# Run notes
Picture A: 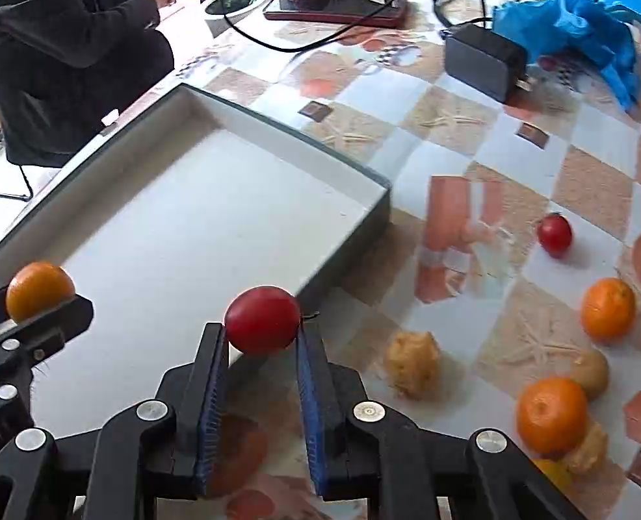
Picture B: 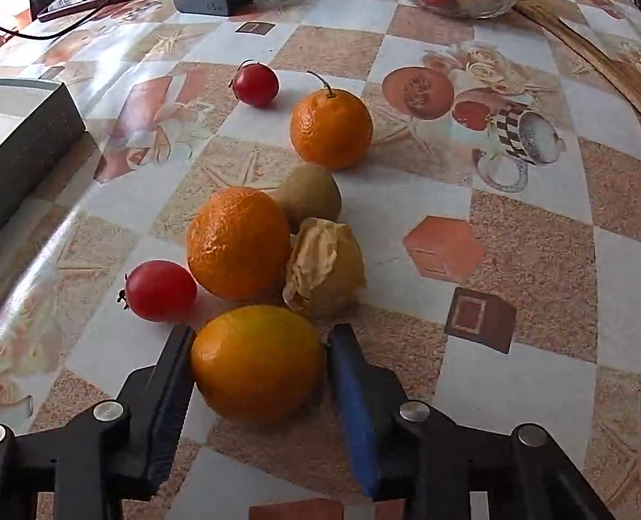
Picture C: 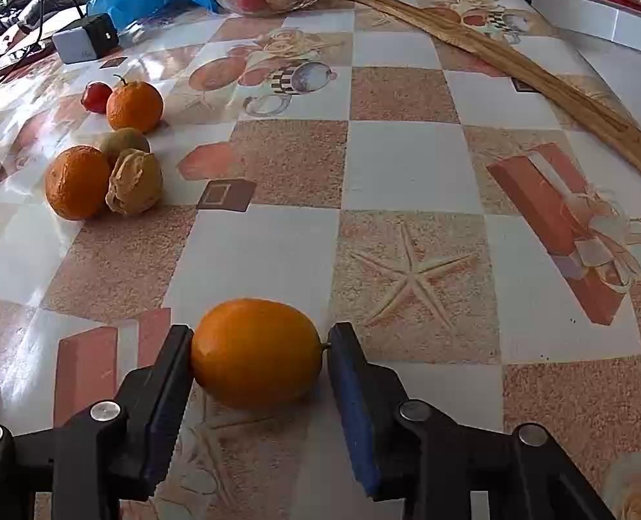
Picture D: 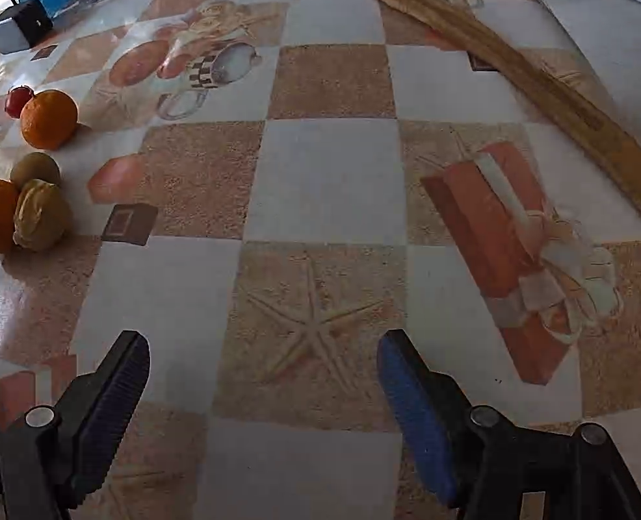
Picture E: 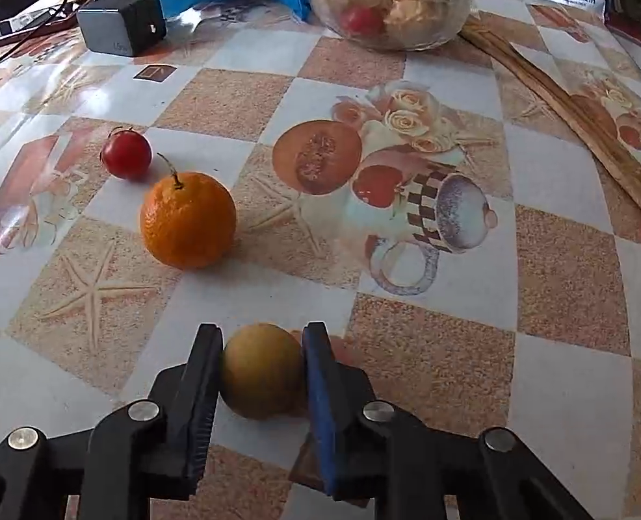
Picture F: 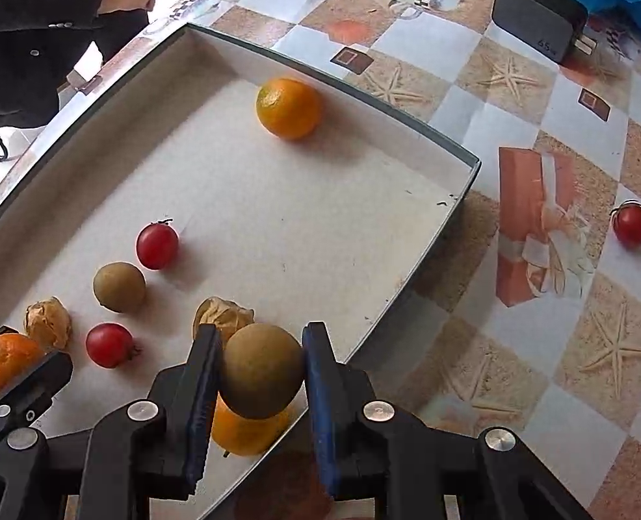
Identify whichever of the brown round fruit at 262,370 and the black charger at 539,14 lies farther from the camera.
the black charger
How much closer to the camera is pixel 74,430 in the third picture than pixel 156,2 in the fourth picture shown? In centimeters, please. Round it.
20 cm
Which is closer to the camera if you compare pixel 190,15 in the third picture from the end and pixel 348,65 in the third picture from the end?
pixel 348,65 in the third picture from the end
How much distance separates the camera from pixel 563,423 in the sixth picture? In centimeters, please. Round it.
approximately 16 cm
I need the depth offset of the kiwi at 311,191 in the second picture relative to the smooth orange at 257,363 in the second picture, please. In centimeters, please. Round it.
approximately 4 cm
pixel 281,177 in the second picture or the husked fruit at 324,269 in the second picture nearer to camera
the husked fruit at 324,269 in the second picture
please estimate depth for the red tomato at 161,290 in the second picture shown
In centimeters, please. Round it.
approximately 13 cm
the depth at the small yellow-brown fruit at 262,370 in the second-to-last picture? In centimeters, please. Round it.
approximately 10 cm
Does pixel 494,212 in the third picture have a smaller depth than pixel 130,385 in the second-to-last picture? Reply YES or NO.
NO
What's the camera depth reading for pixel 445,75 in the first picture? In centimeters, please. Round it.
approximately 31 cm
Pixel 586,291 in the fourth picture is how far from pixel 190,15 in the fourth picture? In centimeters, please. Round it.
approximately 30 cm
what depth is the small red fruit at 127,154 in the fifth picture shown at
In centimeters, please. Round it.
approximately 16 cm
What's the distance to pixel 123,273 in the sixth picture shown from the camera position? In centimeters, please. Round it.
approximately 17 cm
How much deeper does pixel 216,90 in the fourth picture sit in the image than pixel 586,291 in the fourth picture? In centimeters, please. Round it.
approximately 7 cm
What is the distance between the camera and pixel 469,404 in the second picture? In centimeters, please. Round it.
approximately 12 cm
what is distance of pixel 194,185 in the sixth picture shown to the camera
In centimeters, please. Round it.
approximately 21 cm
